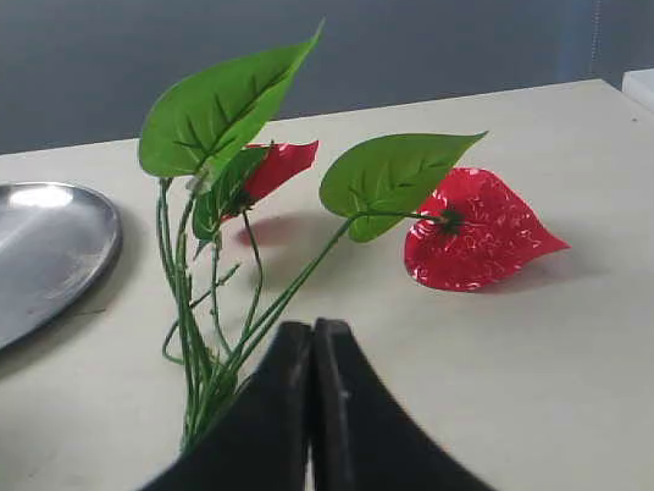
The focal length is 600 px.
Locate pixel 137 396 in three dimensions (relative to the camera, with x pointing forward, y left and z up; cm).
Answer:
(35.7, 11.0, -8.7)

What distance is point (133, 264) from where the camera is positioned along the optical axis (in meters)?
0.466

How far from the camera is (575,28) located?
0.958m

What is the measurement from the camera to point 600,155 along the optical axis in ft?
1.710

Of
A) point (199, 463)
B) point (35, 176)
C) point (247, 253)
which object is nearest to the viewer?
point (199, 463)

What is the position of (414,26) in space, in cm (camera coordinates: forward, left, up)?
(92.7, -13.7, 34.3)

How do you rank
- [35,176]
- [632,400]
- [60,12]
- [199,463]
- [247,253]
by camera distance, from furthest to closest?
[60,12], [35,176], [247,253], [632,400], [199,463]

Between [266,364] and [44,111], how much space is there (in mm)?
972

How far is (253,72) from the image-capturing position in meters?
0.287

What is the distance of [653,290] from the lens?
1.268ft

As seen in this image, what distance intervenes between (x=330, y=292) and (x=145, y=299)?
0.131 meters

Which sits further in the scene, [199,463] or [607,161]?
[607,161]

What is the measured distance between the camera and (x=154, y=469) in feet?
1.039

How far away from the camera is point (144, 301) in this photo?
427mm

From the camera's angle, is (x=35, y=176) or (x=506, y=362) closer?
(x=506, y=362)

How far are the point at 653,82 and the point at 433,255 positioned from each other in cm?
36.5

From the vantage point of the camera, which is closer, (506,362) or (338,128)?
(506,362)

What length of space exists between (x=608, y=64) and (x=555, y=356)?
79.5 cm

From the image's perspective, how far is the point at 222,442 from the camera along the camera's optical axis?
76mm

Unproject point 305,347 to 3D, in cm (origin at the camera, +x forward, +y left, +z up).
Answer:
(10.4, 0.4, -1.7)

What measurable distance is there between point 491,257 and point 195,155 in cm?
20.7

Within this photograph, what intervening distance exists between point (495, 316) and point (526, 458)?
0.098 meters

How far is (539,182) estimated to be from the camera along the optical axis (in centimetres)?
49.7
